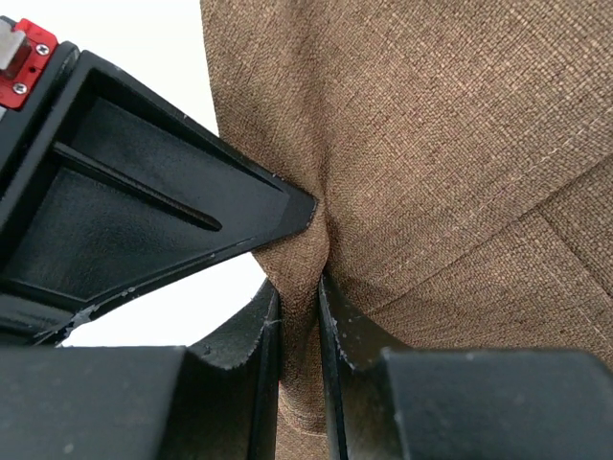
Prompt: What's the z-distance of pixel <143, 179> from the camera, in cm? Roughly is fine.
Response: 11 cm

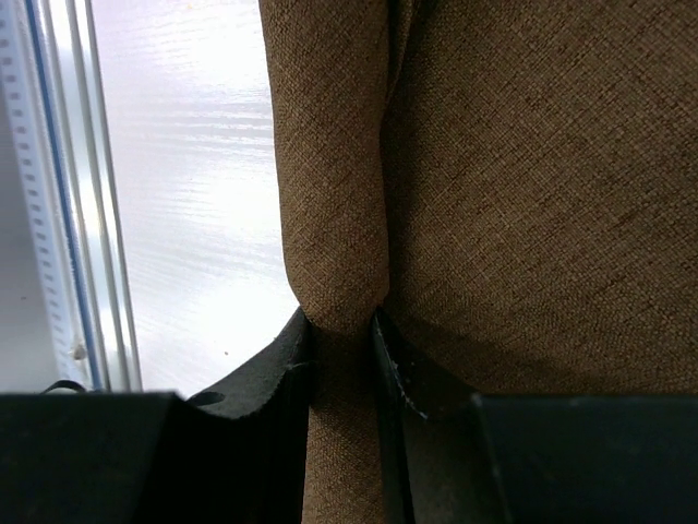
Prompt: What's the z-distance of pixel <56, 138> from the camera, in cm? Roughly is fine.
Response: 27 cm

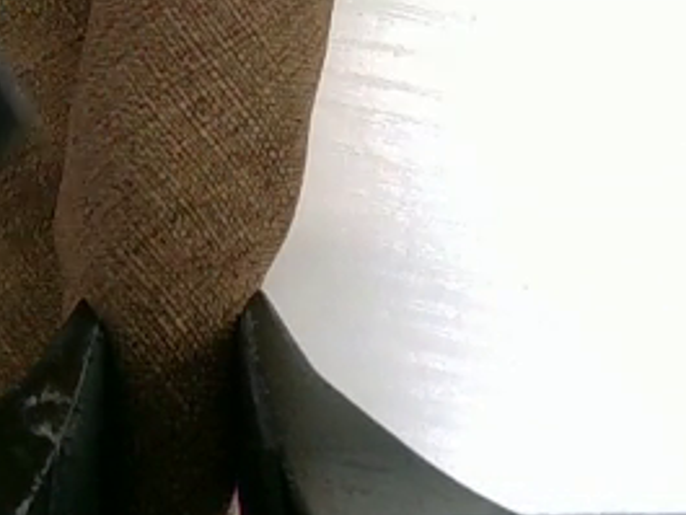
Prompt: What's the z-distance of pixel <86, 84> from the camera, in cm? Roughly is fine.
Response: 14 cm

